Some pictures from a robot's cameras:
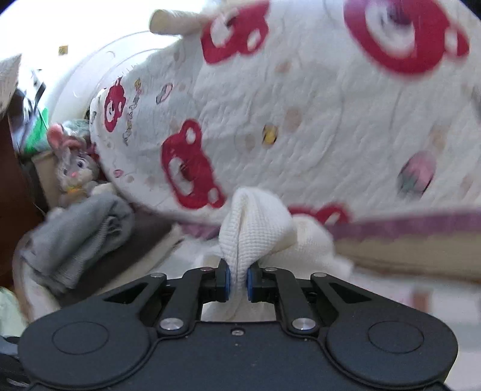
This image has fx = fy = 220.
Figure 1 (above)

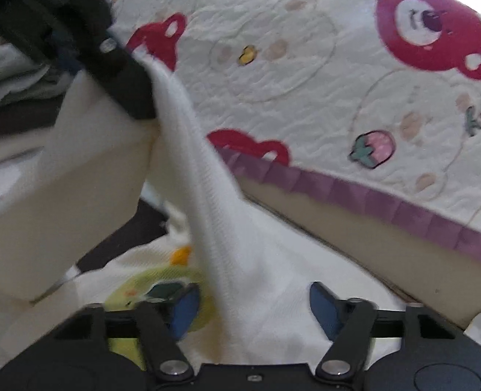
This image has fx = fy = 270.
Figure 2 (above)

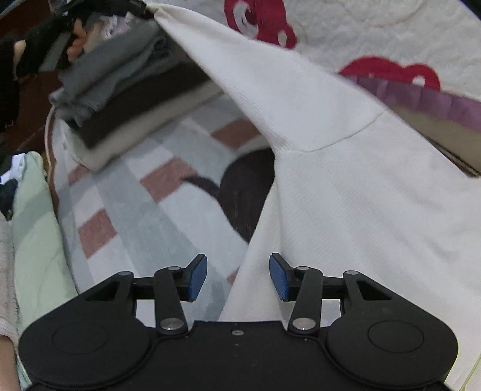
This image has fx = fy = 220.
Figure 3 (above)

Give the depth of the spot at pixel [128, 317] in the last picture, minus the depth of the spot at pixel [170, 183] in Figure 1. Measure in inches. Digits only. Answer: -23.0
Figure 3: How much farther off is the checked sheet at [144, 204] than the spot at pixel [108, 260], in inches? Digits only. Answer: 2.0
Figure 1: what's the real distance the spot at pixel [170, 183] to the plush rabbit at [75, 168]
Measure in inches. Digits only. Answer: 20.8
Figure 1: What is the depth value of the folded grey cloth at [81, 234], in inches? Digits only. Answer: 13.5
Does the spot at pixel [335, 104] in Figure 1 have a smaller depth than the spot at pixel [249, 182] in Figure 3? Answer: No.
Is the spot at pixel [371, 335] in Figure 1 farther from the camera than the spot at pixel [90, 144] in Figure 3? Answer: No.
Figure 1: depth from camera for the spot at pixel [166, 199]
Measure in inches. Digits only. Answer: 25.8
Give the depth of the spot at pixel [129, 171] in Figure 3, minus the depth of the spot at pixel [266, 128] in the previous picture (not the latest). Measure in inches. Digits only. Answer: -6.0
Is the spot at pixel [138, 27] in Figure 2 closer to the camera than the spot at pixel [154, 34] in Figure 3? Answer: No.
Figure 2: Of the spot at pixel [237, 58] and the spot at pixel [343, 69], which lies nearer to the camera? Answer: spot at pixel [343, 69]
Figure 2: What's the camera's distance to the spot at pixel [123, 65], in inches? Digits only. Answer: 3.5
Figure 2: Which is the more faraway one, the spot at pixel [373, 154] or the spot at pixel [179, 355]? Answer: spot at pixel [373, 154]
